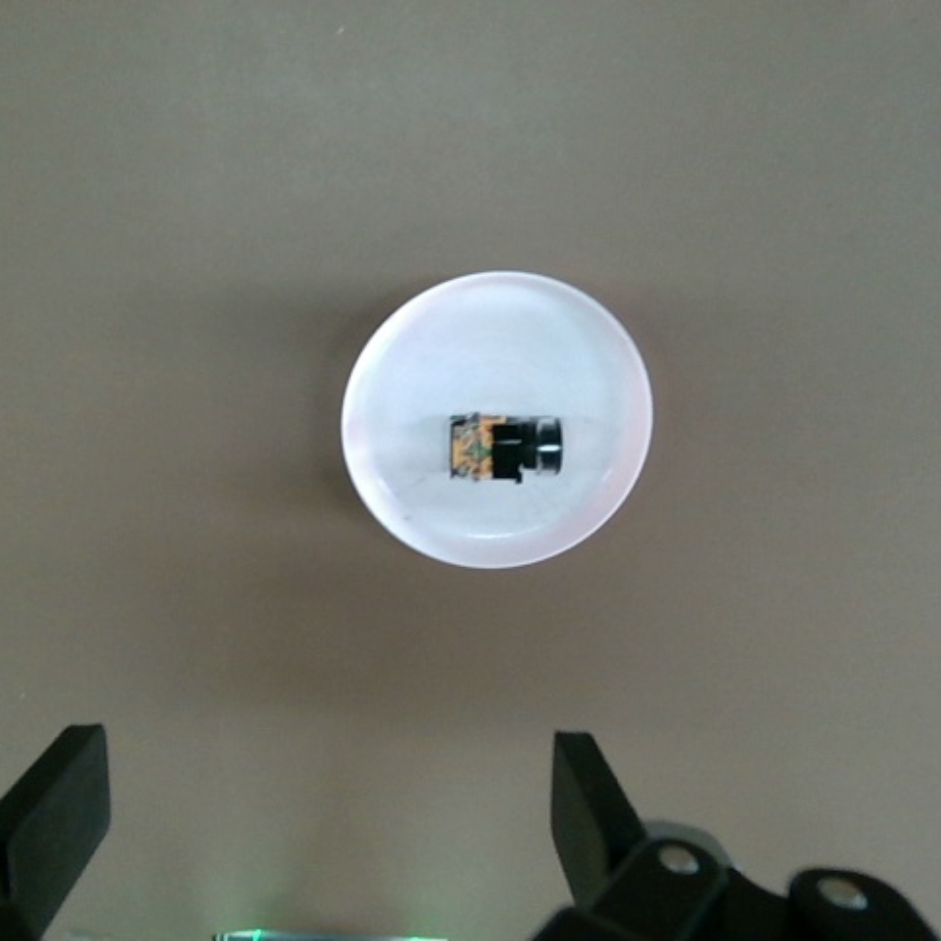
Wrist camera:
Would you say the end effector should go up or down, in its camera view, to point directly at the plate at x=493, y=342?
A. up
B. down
A.
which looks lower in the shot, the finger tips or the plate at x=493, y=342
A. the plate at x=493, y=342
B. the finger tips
B.
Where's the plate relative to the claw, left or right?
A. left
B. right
B.
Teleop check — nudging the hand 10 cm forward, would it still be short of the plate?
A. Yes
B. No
A.
